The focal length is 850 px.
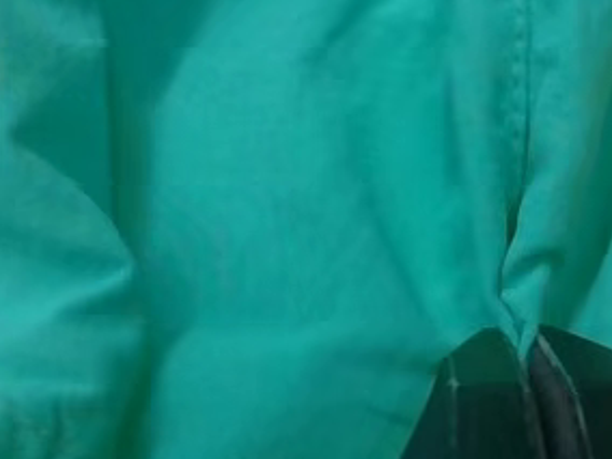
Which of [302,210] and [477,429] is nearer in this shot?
[477,429]

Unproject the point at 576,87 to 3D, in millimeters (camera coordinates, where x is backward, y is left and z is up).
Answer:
(-99, -32, 17)

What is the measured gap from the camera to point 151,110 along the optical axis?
0.121 meters

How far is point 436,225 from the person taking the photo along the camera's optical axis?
0.107 meters

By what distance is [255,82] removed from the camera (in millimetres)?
120

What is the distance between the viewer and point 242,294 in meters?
0.105

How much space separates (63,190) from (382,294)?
4.0 cm

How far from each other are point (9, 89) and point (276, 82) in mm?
33

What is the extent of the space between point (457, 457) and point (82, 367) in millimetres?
46

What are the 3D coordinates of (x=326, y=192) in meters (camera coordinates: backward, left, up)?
(-0.111, -0.003, 0.005)

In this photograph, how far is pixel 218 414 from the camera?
0.313 ft

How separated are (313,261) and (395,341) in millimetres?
15

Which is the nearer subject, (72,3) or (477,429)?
(477,429)

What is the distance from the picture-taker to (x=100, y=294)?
0.100 m

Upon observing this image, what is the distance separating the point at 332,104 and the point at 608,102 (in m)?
0.036

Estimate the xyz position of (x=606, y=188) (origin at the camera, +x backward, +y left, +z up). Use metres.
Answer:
(-0.102, -0.037, 0.005)

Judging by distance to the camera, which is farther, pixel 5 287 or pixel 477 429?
pixel 5 287

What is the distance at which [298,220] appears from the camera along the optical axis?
10.9cm

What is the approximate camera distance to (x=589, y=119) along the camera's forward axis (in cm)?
9.9

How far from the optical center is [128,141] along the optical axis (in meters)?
0.119
